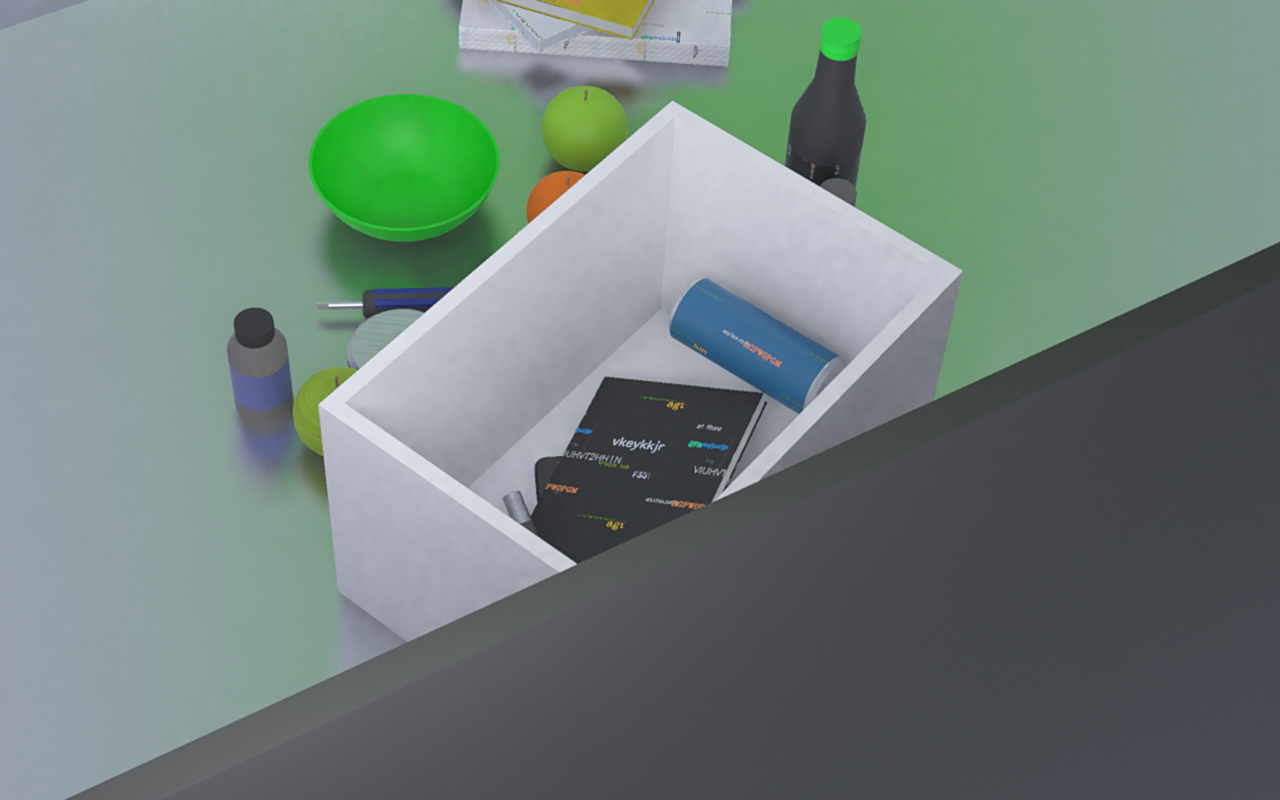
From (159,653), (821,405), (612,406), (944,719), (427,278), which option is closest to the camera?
(944,719)

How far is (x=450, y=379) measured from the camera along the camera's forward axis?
1.642m

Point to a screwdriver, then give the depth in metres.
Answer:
[390,300], 1.849 metres

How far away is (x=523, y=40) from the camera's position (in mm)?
2058

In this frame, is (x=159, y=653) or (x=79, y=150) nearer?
(x=159, y=653)

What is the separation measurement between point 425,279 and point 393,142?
14.4cm

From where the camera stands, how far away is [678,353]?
185.5cm

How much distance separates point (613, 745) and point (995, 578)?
24.6 centimetres

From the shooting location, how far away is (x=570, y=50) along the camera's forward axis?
6.771 feet

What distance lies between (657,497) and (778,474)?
60.1 cm

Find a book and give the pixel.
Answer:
(643,462)

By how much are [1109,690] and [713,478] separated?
0.343 meters

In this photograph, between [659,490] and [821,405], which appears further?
[659,490]

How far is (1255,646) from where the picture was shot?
1594 mm

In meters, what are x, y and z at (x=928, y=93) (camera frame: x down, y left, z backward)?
(-0.272, -0.256, -2.059)

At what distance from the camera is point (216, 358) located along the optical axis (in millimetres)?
1836

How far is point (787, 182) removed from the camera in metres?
1.677

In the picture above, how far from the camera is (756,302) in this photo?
179.3cm

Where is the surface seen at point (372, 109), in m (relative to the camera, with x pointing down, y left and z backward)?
(-0.245, 0.226, -1.955)
